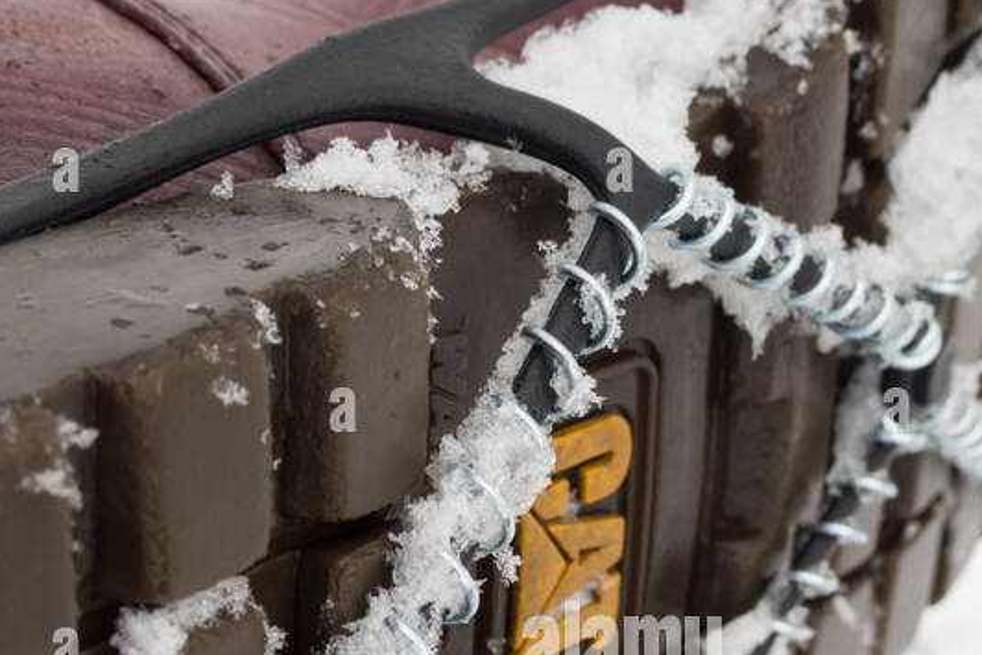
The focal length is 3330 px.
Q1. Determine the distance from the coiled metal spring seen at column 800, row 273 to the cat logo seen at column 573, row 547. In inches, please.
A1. ~1.7 in

